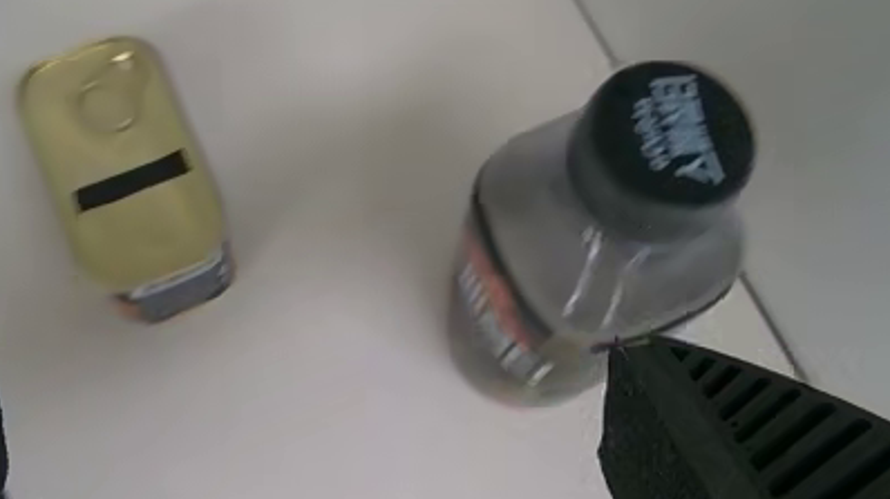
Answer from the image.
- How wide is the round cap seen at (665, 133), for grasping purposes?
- The true width of the round cap seen at (665, 133) is 37 millimeters.
